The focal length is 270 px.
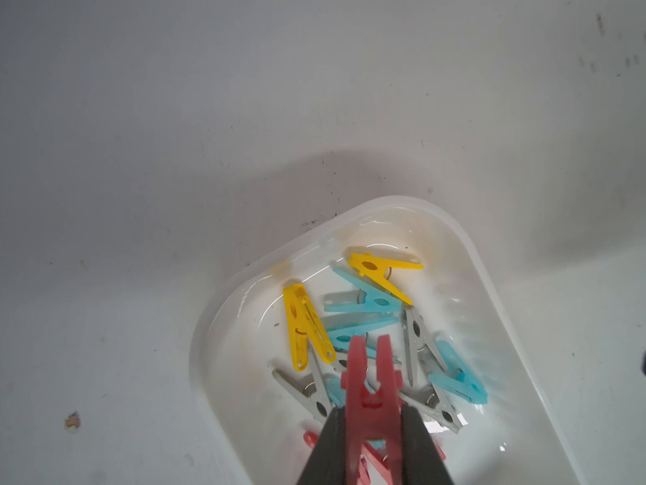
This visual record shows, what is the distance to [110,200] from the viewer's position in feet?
0.66

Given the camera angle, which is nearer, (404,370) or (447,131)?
(404,370)

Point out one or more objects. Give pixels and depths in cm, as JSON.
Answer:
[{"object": "red clothespin", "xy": [359, 378], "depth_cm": 8.3}]

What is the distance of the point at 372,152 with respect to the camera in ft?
0.71

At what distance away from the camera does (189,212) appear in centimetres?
20.4

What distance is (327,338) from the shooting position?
0.644 ft

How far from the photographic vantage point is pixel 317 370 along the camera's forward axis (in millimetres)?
195

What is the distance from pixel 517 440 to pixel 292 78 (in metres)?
0.31

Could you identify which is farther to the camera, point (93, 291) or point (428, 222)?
point (93, 291)

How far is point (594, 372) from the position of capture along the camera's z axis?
0.719 feet

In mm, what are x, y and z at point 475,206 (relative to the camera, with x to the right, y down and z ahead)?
(130, -29, 220)

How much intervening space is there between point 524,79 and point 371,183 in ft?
0.56

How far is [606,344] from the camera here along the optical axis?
8.72 inches

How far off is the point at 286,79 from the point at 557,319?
0.30 meters

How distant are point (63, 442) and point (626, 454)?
448 millimetres

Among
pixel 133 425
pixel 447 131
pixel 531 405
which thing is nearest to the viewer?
pixel 531 405

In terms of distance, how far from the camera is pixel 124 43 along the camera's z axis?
0.21m

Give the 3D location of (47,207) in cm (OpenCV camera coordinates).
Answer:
(-18.2, -2.2, 19.8)
